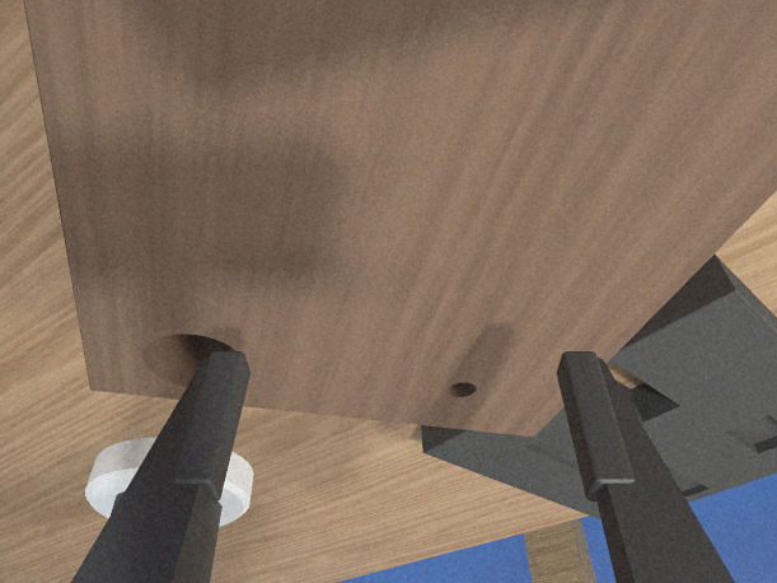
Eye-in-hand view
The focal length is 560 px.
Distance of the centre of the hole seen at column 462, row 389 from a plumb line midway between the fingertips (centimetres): 6.3 cm
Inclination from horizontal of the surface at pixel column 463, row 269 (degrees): 0°
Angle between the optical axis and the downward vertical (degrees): 49°
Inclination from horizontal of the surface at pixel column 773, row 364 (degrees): 0°
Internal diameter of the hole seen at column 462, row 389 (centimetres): 1.0 cm
